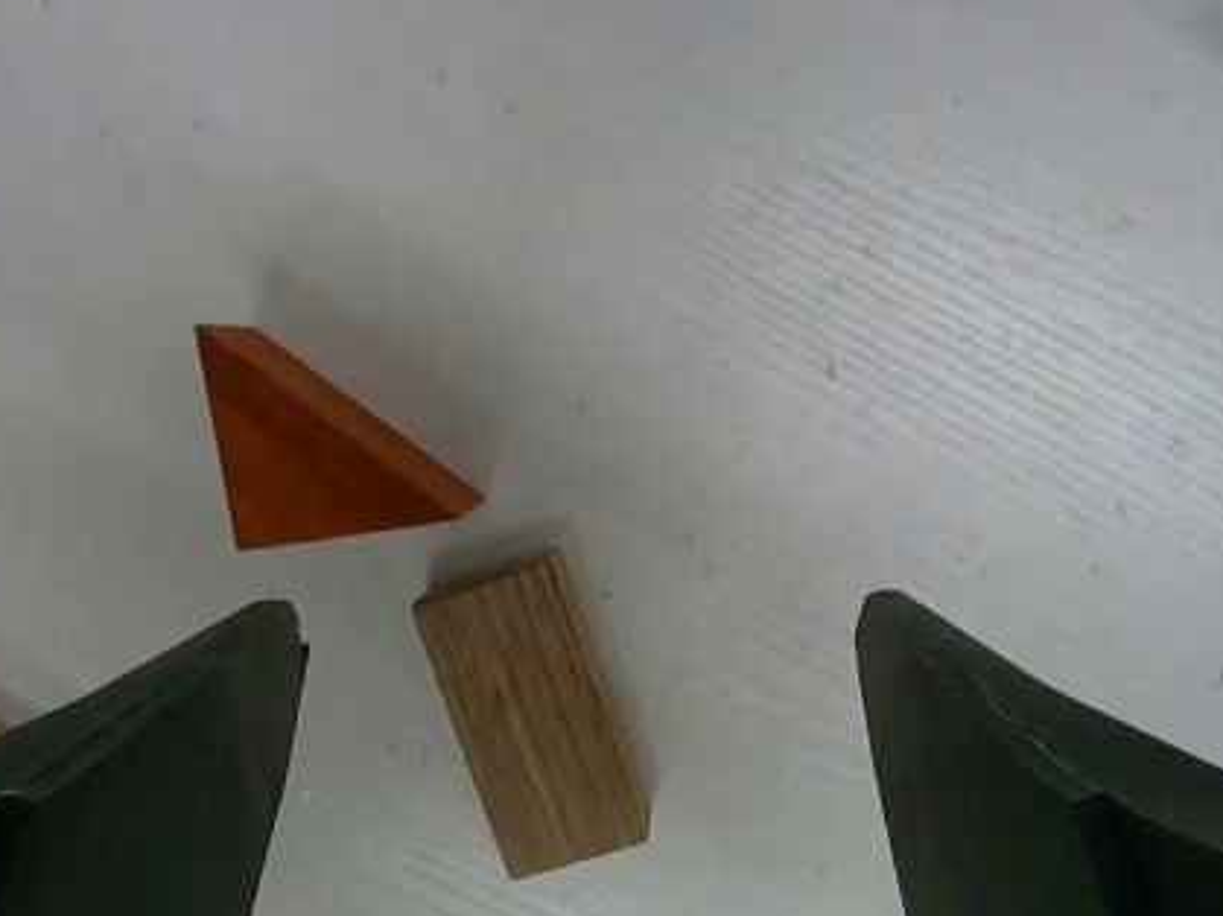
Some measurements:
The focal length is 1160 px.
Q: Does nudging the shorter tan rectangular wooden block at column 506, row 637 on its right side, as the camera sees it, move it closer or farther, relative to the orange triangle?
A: closer
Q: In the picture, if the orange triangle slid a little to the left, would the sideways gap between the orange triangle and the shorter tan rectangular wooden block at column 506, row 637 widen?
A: yes
